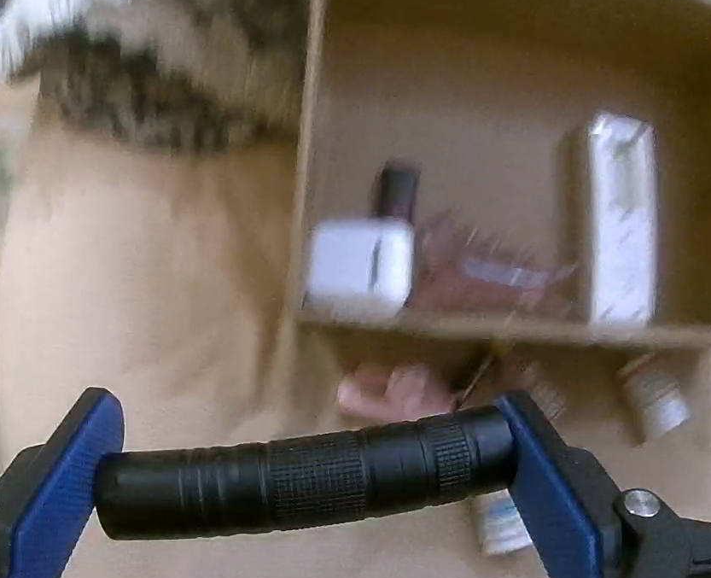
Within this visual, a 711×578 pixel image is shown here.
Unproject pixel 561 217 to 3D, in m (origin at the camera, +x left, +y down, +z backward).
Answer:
(-0.126, -0.042, -0.301)

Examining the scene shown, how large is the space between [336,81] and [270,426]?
196mm

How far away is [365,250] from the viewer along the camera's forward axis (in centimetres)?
26.1

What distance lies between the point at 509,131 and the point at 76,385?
0.286m

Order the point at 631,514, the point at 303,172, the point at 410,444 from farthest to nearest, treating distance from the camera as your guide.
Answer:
the point at 303,172
the point at 410,444
the point at 631,514

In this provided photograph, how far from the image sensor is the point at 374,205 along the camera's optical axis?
28.9cm

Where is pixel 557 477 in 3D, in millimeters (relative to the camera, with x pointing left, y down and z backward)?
(-35, 33, -82)

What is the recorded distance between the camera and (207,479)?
9.3cm

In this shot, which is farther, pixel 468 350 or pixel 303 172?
pixel 468 350

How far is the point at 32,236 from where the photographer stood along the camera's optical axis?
278 mm

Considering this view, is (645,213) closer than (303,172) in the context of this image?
No

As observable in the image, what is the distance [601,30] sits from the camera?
0.884 ft

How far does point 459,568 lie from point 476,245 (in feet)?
0.574

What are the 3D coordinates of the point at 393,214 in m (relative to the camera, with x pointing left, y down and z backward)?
(-0.020, -0.040, -0.281)

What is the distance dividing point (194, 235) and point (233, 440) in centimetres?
11.6

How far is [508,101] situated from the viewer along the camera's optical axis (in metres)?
0.302

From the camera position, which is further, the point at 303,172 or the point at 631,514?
the point at 303,172

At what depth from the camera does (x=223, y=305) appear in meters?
0.270

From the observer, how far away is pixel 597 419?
271mm

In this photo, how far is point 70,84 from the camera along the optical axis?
0.273m

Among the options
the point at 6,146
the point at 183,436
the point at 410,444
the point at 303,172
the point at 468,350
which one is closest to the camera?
the point at 410,444

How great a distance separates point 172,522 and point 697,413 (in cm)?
31.8

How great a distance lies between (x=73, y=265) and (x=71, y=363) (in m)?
0.059
